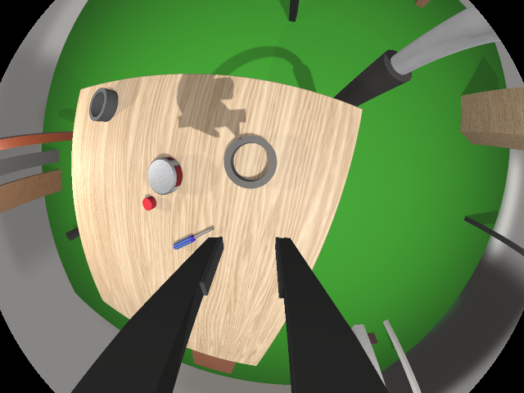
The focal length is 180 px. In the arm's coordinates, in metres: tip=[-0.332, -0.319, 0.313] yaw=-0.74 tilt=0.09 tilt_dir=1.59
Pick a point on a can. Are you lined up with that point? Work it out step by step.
Can: pixel (164, 175)
Spot straight below the gripper: (268, 177)
Error right in the image ~ -0.224 m
Error up in the image ~ 0.011 m
Image right, in the arm's axes = (cos(yaw), sin(yaw)) = (cos(-0.74), sin(-0.74)) = (0.738, -0.674)
Image up, in the arm's axes = (-sin(yaw), cos(yaw)) = (0.674, 0.738)
Move = error right * image right + error up * image up = -0.224 * (0.738, -0.674) + 0.011 * (0.674, 0.738) = (-0.158, 0.159) m
Goal = tip + move = (-0.332, -0.319) + (-0.158, 0.159) = (-0.490, -0.160) m
Length of the move = sqrt((-0.158)**2 + 0.159**2) = 0.224 m
Lined up (within 0.02 m)? 0.224 >= 0.02, so no
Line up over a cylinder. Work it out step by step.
Cylinder: pixel (149, 203)
Spot straight below the gripper: (268, 177)
Error right in the image ~ -0.295 m
Error up in the image ~ -0.058 m
Image right, in the arm's axes = (cos(yaw), sin(yaw)) = (cos(-0.74), sin(-0.74)) = (0.738, -0.674)
Image up, in the arm's axes = (-sin(yaw), cos(yaw)) = (0.674, 0.738)
Move = error right * image right + error up * image up = -0.295 * (0.738, -0.674) + (-0.058) * (0.674, 0.738) = (-0.257, 0.156) m
Goal = tip + move = (-0.332, -0.319) + (-0.257, 0.156) = (-0.589, -0.163) m
Length of the move = sqrt((-0.257)**2 + 0.156**2) = 0.301 m
Lined up before the move (within 0.02 m)? 0.301 >= 0.02, so no
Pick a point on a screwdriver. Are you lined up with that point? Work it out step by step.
Screwdriver: pixel (189, 239)
Spot straight below the gripper: (268, 177)
Error right in the image ~ -0.194 m
Error up in the image ~ -0.149 m
Image right, in the arm's axes = (cos(yaw), sin(yaw)) = (cos(-0.74), sin(-0.74)) = (0.738, -0.674)
Image up, in the arm's axes = (-sin(yaw), cos(yaw)) = (0.674, 0.738)
Move = error right * image right + error up * image up = -0.194 * (0.738, -0.674) + (-0.149) * (0.674, 0.738) = (-0.244, 0.021) m
Goal = tip + move = (-0.332, -0.319) + (-0.244, 0.021) = (-0.576, -0.298) m
Length of the move = sqrt((-0.244)**2 + 0.021**2) = 0.245 m
Lined up (within 0.02 m)? 0.245 >= 0.02, so no
